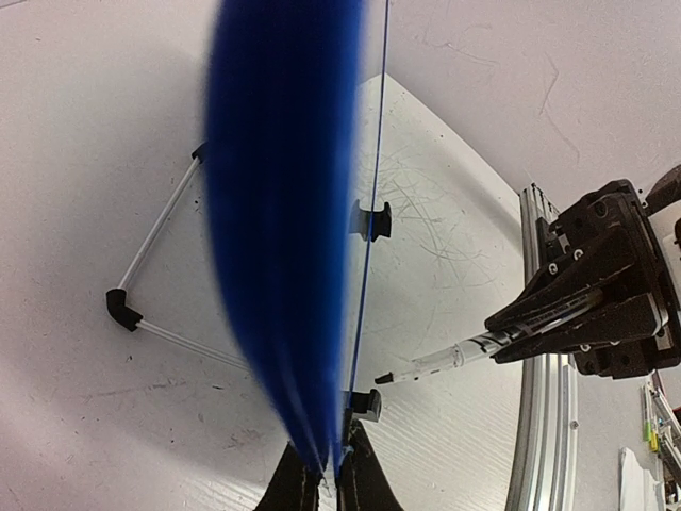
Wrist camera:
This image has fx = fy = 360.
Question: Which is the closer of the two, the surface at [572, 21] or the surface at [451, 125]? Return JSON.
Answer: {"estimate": "surface at [572, 21]"}

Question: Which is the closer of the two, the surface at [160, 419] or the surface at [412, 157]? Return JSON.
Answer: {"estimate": "surface at [160, 419]"}

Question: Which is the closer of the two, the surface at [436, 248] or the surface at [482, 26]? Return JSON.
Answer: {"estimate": "surface at [436, 248]"}

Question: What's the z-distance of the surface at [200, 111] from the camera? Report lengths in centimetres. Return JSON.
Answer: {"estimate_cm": 29.3}

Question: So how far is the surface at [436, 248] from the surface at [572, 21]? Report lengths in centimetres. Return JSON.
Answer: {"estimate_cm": 48.7}

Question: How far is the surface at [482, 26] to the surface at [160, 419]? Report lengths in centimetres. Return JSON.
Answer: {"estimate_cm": 68.3}

